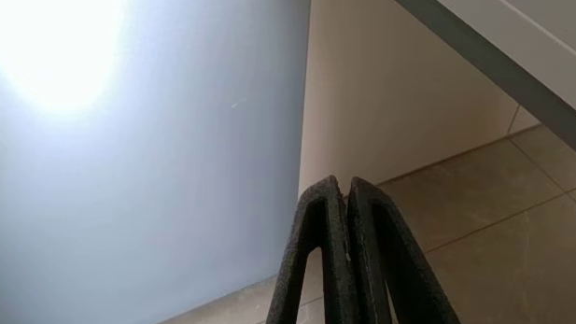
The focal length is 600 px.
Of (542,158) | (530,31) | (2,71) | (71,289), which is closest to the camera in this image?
(530,31)

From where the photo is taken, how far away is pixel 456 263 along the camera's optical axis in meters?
1.285

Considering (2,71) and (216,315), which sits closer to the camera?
(2,71)

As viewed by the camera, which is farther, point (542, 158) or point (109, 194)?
point (542, 158)

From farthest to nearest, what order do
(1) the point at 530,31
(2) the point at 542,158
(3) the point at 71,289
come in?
1. (2) the point at 542,158
2. (3) the point at 71,289
3. (1) the point at 530,31

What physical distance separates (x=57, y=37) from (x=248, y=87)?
0.275 m

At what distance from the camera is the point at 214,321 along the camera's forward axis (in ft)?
3.878

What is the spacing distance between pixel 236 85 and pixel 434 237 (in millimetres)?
673

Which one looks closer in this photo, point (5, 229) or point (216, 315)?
point (5, 229)

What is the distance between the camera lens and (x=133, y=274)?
1013mm

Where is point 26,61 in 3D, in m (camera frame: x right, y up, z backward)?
(-0.295, 0.113, -0.695)

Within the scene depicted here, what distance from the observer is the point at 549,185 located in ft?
4.728

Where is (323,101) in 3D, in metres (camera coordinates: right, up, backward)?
(0.063, 0.103, -1.061)

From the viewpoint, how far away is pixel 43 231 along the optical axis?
2.825 feet

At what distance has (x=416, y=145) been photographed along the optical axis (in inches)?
50.58

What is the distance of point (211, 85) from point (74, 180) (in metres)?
0.229

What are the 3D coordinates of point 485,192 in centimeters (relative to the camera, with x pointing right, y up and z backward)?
(47.3, -7.5, -142.5)

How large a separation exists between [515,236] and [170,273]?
0.776m

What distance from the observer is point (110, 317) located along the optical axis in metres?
1.056

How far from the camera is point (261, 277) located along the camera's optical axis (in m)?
1.194

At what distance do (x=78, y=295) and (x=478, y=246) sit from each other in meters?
0.839

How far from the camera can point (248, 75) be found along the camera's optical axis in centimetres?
86.1

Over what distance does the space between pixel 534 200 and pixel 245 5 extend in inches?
36.81
